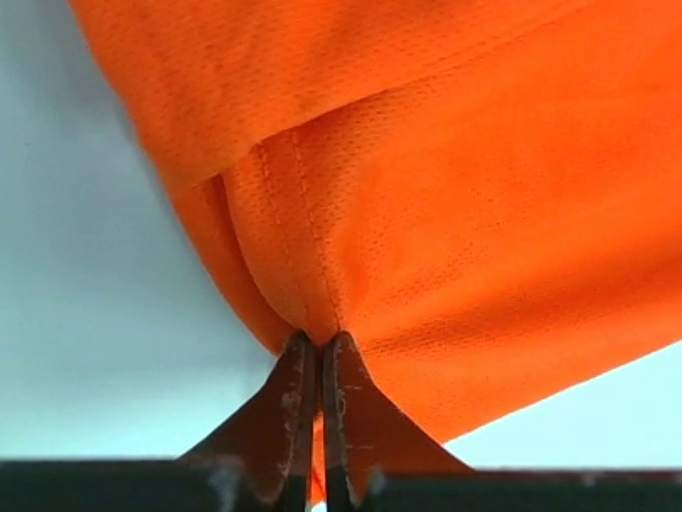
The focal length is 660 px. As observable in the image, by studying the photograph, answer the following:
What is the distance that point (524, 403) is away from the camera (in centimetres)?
19.0

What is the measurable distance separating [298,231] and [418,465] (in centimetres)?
7.0

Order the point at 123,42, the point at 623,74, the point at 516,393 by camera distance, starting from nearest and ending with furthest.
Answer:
the point at 123,42
the point at 623,74
the point at 516,393

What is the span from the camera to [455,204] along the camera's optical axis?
0.15m

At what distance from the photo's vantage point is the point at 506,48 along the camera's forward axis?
13.6 centimetres

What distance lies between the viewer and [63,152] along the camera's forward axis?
12.2 cm

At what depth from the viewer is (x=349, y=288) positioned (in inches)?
5.79

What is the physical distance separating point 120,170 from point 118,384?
5.2cm

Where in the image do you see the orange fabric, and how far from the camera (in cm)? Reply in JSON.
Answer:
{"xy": [489, 113], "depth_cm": 14.5}

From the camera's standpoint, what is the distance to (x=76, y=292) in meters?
0.14

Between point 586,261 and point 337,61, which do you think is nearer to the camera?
point 337,61

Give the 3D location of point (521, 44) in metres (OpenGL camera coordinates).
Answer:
(0.037, 0.044, -0.137)

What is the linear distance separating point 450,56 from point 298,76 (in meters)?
0.03

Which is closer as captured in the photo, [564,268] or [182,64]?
[182,64]

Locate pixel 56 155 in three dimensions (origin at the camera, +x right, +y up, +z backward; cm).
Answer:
(-5.4, 1.9, -12.2)

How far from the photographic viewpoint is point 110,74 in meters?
0.12

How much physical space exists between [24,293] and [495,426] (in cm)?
13.3

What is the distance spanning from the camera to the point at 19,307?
0.438ft
